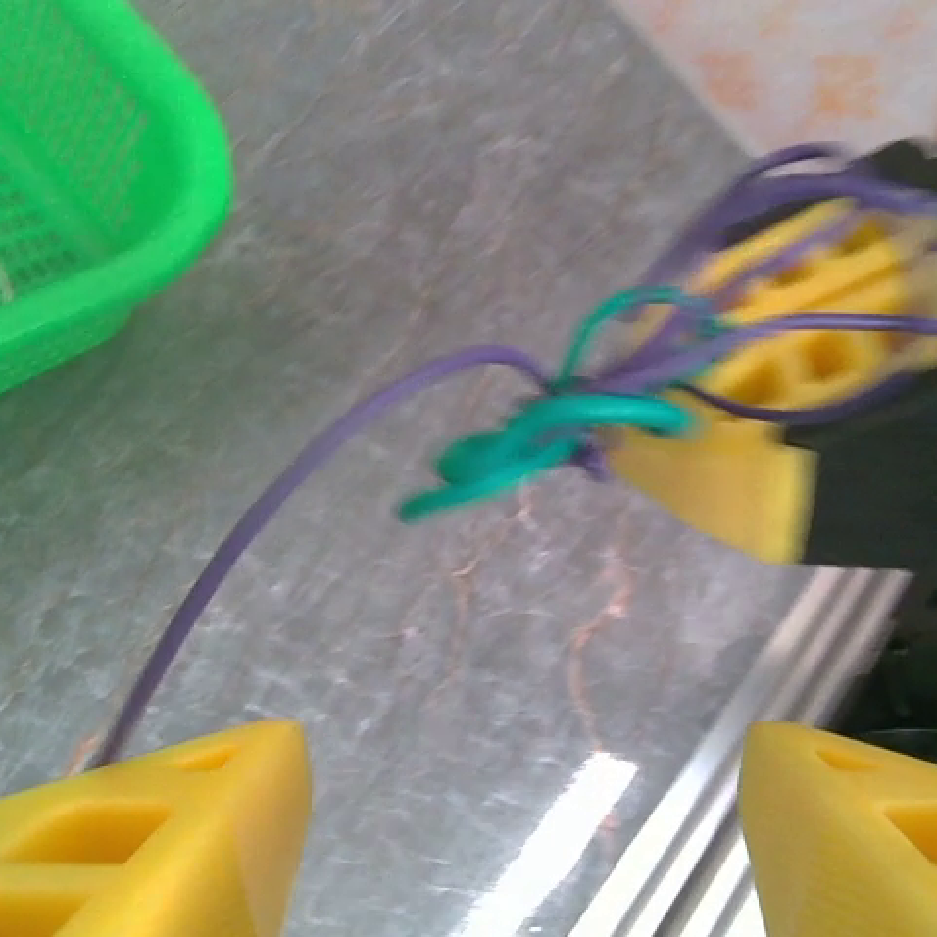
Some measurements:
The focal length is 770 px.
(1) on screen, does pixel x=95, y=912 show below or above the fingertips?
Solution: Below.
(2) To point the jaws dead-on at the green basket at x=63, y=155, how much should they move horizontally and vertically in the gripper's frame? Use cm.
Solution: Left by 19.7 centimetres, then up by 5.2 centimetres.
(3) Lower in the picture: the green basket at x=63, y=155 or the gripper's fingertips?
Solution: The gripper's fingertips.
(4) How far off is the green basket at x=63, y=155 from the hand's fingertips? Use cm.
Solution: 34.5 centimetres.
